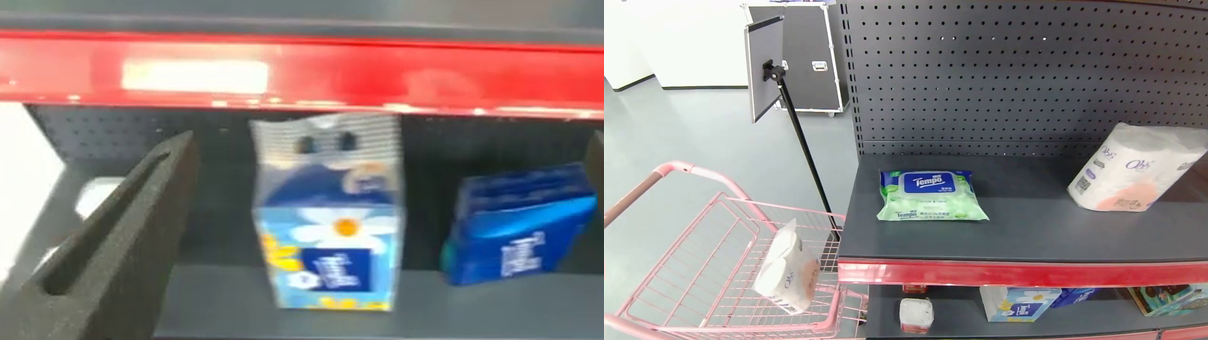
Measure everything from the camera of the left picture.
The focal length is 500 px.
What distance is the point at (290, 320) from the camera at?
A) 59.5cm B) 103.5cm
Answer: A
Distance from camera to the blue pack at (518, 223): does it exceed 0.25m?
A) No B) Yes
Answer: B
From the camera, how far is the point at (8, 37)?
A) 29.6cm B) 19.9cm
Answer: A
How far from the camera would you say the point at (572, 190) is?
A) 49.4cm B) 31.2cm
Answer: A
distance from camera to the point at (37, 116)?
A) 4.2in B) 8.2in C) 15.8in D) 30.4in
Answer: D
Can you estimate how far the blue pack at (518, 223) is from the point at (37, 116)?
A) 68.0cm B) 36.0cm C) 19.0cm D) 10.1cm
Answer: A
